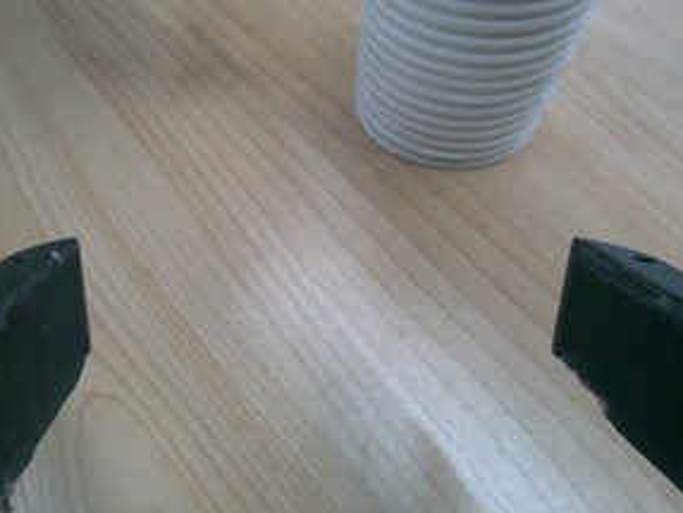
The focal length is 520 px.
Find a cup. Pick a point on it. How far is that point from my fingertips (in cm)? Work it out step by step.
Where the fingertips would meet: pixel (314, 258), depth ≈ 11.2 cm
Cup: pixel (476, 8), depth ≈ 14.0 cm
Ahead = object depth − fingertip depth = 14.0 − 11.2 = 2.8 cm
Right of the fingertips ≈ 4.6 cm
Down from the fingertips ≈ -6.6 cm
Straight-line distance = √(ahead² + right² + down²) = √(2.8² + 4.6² + (-6.6)²) = 8.5 cm
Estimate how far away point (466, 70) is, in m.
0.156
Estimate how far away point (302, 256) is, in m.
0.175
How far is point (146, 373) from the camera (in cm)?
15.5
